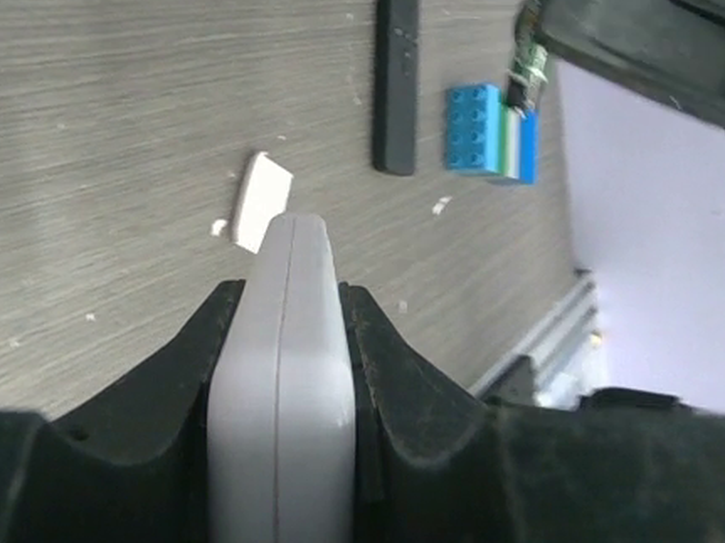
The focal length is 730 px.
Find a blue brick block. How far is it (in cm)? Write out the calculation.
Location: (475, 101)
Edge pixels: (472, 174), (475, 87)
Size in the image = sqrt((475 - 472)^2 + (174 - 87)^2) = 87 px
Physical size: about 6.5 cm
Depth = focal length * physical size / size in the image = 730 * 6.5 / 87 = 54.5 cm
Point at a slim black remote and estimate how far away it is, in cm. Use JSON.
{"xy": [396, 31], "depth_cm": 46.8}
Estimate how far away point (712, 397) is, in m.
0.767
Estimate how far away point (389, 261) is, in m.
0.481
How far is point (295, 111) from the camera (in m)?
0.406
